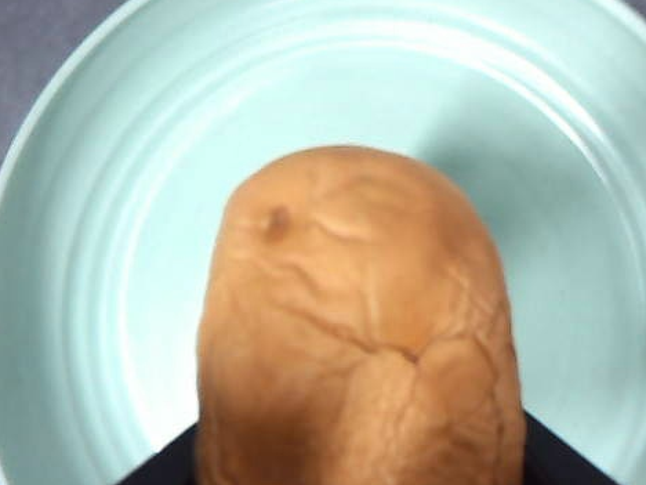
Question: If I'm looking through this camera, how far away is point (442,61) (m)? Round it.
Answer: Depth: 0.16 m.

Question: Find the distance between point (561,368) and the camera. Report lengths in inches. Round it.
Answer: It's about 6 in away.

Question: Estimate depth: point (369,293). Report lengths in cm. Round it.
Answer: It's roughly 8 cm from the lens.

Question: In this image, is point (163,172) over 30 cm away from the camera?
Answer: no

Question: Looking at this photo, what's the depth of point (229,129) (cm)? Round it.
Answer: About 18 cm from the camera.

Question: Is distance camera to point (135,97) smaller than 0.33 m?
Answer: yes

